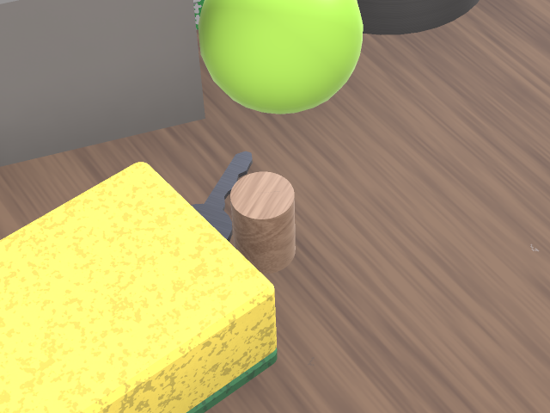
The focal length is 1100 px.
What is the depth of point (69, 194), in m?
0.416
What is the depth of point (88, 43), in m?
0.397
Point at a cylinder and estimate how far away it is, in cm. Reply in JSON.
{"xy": [264, 220], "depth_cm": 36.7}
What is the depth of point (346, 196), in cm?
41.2
